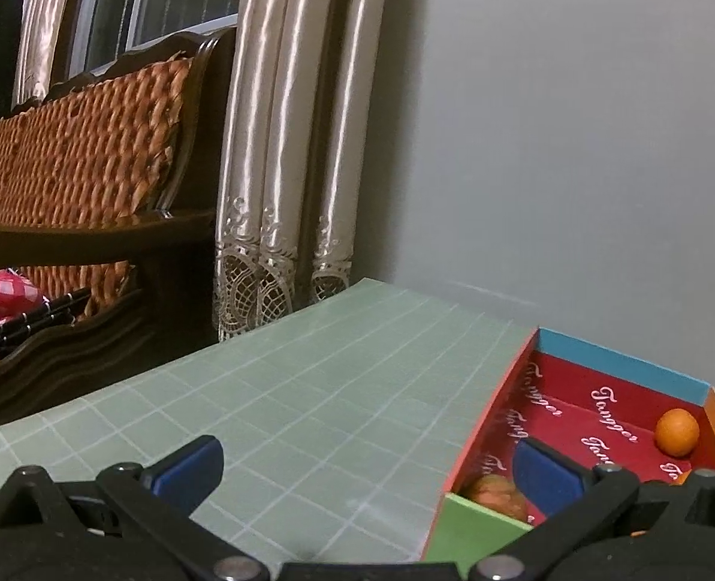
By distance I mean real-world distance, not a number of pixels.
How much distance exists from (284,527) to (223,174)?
53.4 cm

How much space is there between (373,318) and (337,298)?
2.54 inches

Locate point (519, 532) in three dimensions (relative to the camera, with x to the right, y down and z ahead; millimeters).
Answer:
(57, 83, 132)

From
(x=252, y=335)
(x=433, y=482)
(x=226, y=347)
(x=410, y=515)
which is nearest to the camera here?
(x=410, y=515)

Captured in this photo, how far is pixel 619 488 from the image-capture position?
77 mm

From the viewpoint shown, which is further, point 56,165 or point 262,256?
point 56,165

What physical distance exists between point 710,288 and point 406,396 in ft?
1.403

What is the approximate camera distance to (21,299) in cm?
62.5

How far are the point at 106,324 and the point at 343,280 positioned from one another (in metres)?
0.370

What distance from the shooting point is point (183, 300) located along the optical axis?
0.676 m

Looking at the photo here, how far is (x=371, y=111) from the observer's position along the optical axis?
25.32 inches

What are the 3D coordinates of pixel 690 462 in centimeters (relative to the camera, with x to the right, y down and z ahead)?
(25.8, 12.6, 25.6)

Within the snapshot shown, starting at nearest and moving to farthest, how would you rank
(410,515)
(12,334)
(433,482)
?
1. (410,515)
2. (433,482)
3. (12,334)

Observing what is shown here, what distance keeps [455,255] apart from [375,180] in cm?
16.6

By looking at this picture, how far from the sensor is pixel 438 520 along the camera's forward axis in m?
0.151

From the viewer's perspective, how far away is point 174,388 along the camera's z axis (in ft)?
0.975

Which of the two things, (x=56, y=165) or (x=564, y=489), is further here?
(x=56, y=165)

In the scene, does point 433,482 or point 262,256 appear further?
point 262,256

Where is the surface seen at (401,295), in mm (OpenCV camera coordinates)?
(58, 6, 587)

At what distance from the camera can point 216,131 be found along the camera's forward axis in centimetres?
65.6

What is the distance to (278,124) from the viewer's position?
548 millimetres

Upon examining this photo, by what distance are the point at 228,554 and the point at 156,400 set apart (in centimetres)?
25.0

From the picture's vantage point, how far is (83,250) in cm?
47.8
